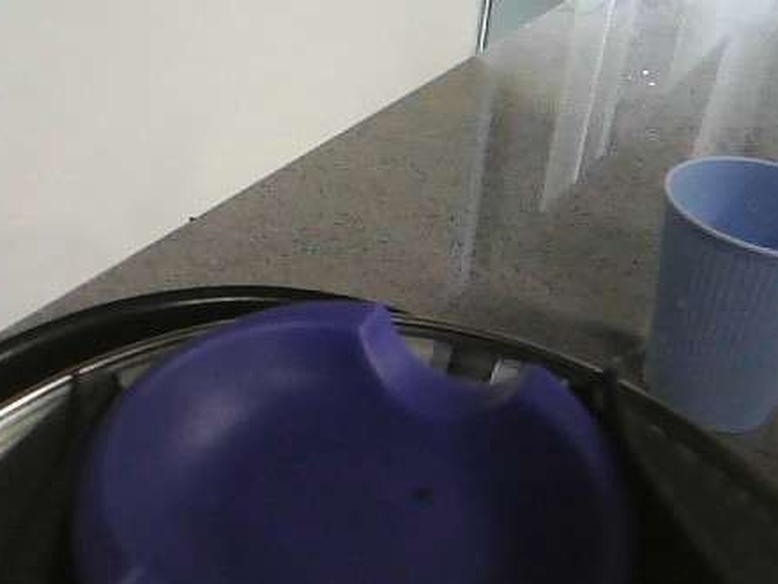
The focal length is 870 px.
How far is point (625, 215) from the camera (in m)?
0.560
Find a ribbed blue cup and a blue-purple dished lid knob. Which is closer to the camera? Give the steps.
Ribbed blue cup: at (739, 310), depth ≈ 36.9 cm
Blue-purple dished lid knob: at (299, 491), depth ≈ 8.8 cm
Compare the depths: 8.8 < 36.9
Answer: blue-purple dished lid knob
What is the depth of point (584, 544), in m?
0.081
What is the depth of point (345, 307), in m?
0.102
